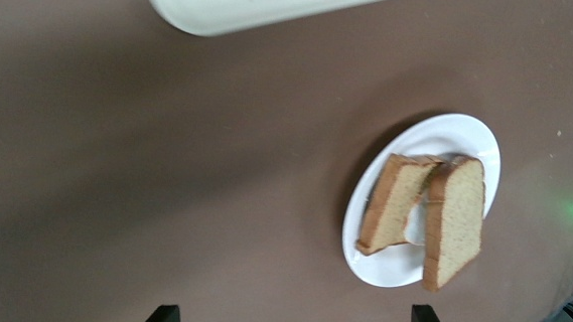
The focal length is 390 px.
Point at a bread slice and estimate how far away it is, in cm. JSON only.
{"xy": [455, 190], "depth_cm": 41.3}
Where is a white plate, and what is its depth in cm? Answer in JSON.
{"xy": [446, 135], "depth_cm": 42.1}
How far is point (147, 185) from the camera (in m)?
0.315
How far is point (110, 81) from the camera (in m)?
0.273
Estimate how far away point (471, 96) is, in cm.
44.6
